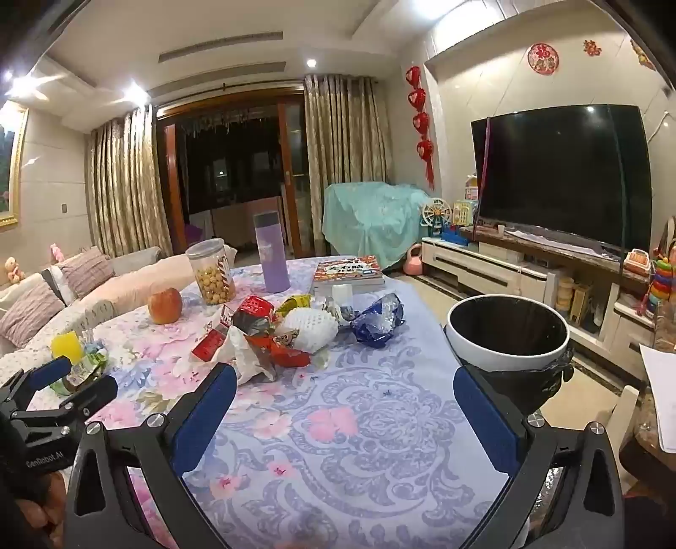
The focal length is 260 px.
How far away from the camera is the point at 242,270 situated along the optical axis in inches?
33.17

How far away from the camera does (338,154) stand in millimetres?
2552

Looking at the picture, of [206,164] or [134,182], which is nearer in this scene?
[134,182]

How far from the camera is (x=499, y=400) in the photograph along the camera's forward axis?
0.232ft

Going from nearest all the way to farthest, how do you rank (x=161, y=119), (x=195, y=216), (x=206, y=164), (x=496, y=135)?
(x=496, y=135), (x=161, y=119), (x=206, y=164), (x=195, y=216)

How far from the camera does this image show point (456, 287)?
1.72 metres

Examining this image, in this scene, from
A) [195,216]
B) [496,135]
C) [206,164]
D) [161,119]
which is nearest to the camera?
[496,135]

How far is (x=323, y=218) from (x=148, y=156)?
2.07 metres

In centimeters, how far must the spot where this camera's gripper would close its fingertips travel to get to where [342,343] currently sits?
24.7

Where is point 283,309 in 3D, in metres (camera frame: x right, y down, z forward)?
(-0.104, 0.034, 0.437)

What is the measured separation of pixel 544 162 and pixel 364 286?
1282 mm

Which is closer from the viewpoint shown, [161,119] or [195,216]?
[161,119]

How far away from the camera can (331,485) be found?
0.17m

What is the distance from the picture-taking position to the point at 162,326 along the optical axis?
0.47m

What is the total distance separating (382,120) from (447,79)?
44.39 inches

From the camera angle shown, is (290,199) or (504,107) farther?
(290,199)

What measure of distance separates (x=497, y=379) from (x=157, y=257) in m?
2.77

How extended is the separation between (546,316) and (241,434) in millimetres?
465

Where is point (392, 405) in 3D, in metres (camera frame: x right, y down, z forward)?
(0.050, 0.120, 0.250)

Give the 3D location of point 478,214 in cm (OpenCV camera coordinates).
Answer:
(91.2, -51.1, 154.8)

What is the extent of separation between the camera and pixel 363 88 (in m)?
2.35

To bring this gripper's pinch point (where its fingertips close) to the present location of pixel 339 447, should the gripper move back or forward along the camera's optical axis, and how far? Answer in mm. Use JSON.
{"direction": "forward", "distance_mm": 78}

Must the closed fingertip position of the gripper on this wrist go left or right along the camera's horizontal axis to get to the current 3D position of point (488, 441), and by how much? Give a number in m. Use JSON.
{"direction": "right", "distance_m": 0.048}

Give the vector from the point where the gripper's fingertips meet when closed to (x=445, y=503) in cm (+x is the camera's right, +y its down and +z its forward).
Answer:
(7.6, 12.5, 0.7)

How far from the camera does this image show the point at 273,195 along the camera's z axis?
3.51m

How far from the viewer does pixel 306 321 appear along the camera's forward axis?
34.4cm

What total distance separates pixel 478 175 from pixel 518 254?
590 millimetres
